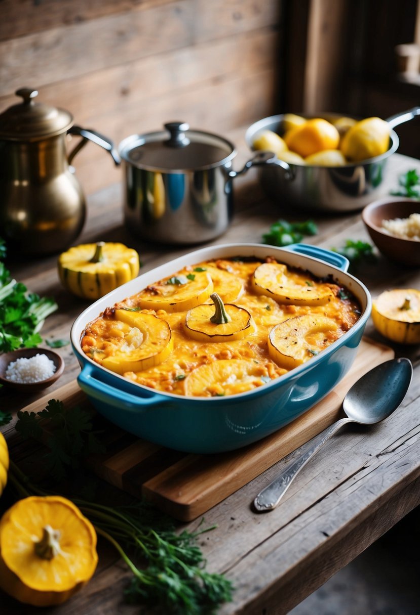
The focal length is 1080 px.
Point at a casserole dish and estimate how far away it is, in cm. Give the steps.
Position in the image: (235, 408)
Opposite edges: (102, 413), (371, 307)
Apparent size = sqrt((371 - 102)^2 + (413 - 307)^2) = 289 px
Real size ≈ 27.8 cm
Depth = focal length * real size / apparent size = 1080 * 27.8 / 289 = 103.9 cm
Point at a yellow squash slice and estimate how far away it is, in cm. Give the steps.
Position in the image: (223, 378)
Opposite edges: (185, 384), (260, 372)
Apparent size = sqrt((260 - 185)^2 + (384 - 372)^2) = 76 px
Real size ≈ 7.4 cm
Depth = focal length * real size / apparent size = 1080 * 7.4 / 76 = 105.2 cm
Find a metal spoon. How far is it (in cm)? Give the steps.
Position in the image: (357, 410)
Opposite edges: (255, 507), (410, 361)
Apparent size = sqrt((410 - 255)^2 + (507 - 361)^2) = 213 px
Real size ≈ 22.8 cm
Depth = focal length * real size / apparent size = 1080 * 22.8 / 213 = 115.6 cm
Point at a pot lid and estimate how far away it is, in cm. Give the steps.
Position in the image: (176, 148)
Opposite edges: (119, 148), (234, 148)
Apparent size = 234 - 119 = 115 px
Real size ≈ 16.2 cm
Depth = focal length * real size / apparent size = 1080 * 16.2 / 115 = 152.1 cm
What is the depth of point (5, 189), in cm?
139.3
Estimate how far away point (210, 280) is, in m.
1.197
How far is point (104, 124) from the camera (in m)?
1.710
